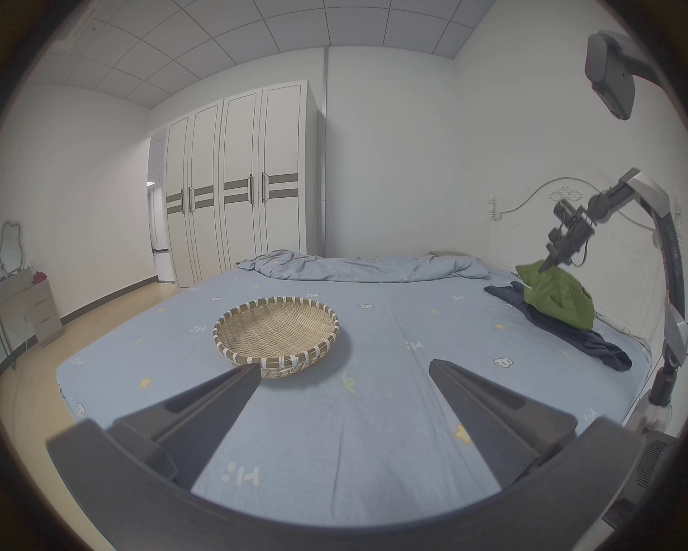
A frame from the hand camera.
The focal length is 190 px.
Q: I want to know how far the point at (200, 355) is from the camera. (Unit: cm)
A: 35.6 centimeters.
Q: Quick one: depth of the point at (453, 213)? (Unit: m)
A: 1.786 meters.
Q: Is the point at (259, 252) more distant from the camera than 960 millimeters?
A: Yes.
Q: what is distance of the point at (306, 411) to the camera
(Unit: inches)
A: 10.2 inches.
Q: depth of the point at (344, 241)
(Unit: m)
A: 1.916 meters.
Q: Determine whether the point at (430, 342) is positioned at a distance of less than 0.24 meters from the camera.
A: No.
